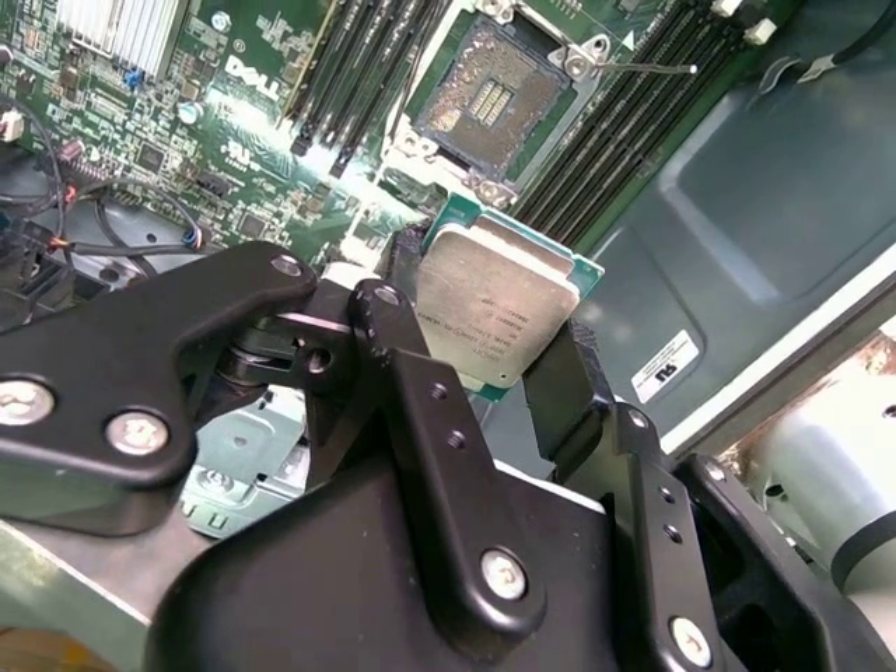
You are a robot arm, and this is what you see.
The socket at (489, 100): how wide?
48mm

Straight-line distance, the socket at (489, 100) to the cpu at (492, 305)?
152mm

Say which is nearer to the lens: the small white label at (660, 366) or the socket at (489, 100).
the small white label

